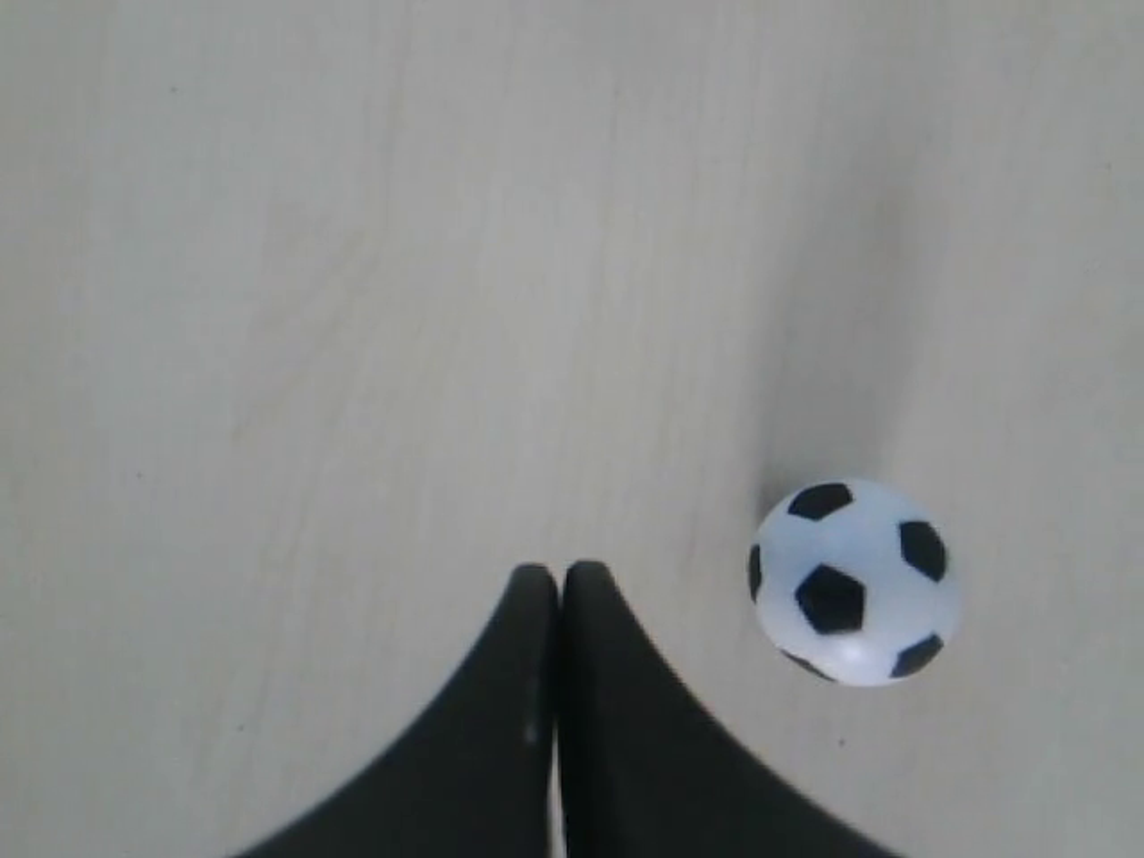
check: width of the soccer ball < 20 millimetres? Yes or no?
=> No
